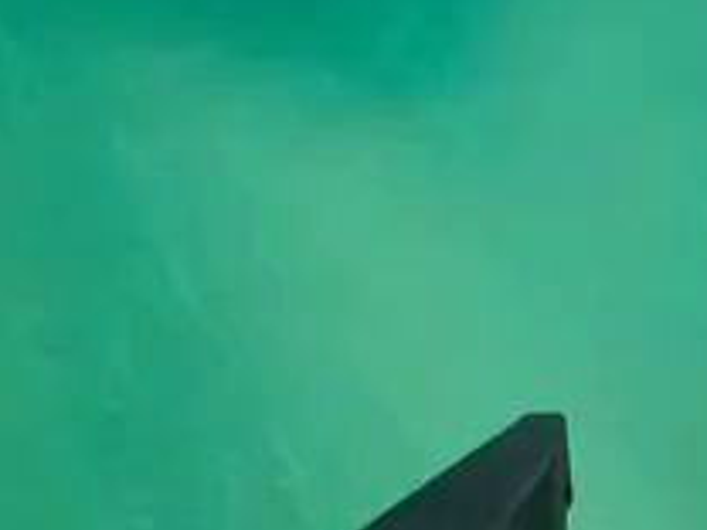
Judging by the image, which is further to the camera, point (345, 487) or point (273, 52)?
point (273, 52)

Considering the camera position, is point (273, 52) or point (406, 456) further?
point (273, 52)

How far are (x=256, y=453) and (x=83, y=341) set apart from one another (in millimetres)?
35

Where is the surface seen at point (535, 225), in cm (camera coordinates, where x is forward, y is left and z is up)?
(19.7, -3.3, 0.7)

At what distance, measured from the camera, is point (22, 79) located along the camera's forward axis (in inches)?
8.87

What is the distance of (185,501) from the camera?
180 mm

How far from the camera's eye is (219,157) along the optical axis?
21.1 cm

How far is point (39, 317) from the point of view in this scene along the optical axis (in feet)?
0.653

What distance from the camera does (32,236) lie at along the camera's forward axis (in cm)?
20.7

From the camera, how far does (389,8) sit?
8.90 inches

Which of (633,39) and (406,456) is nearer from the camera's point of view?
(406,456)

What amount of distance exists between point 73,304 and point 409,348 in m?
0.056

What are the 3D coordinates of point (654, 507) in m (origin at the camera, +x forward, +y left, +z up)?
(0.168, -0.047, -0.038)

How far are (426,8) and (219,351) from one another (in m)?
0.082

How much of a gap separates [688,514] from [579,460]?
0.064 ft

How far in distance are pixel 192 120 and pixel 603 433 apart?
0.315ft

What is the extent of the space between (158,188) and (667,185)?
9.1 cm

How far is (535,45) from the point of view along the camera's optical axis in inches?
8.56

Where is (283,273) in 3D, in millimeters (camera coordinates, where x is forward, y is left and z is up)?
(198, 11, -1)

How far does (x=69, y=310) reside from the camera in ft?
0.652

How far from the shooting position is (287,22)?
0.742ft
